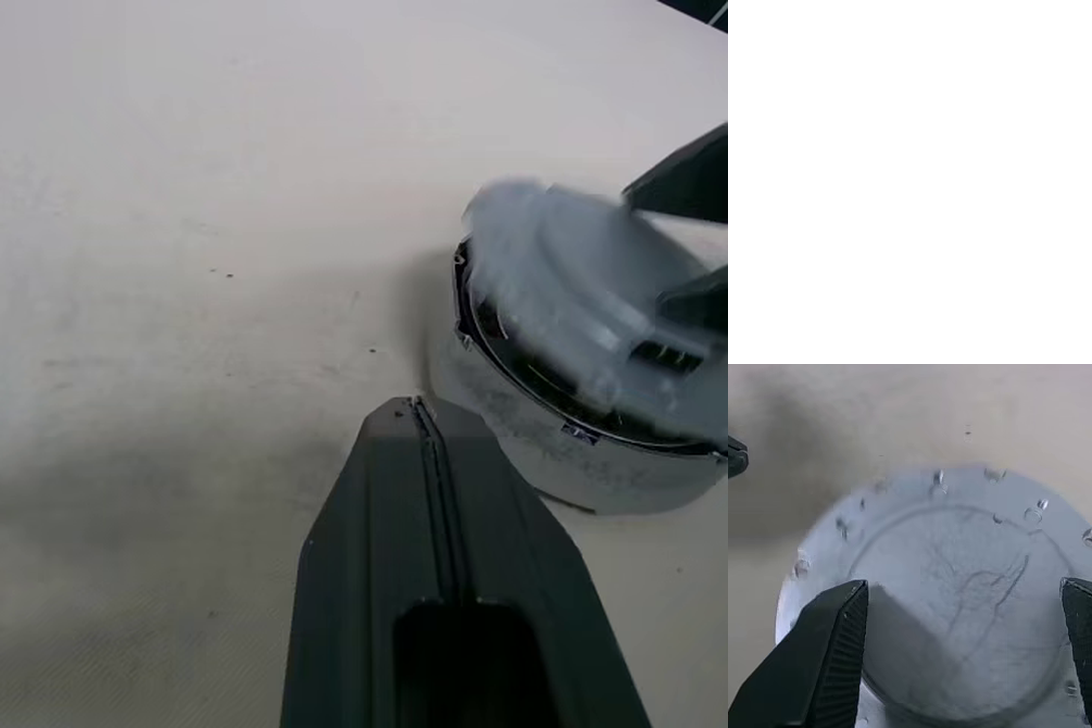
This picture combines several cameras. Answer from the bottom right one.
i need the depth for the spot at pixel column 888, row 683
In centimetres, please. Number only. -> 9.7
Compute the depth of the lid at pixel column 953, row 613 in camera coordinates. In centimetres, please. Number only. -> 10.2
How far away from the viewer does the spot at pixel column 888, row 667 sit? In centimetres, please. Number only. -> 9.8
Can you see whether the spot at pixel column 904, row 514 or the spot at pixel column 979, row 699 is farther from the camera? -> spot at pixel column 904, row 514
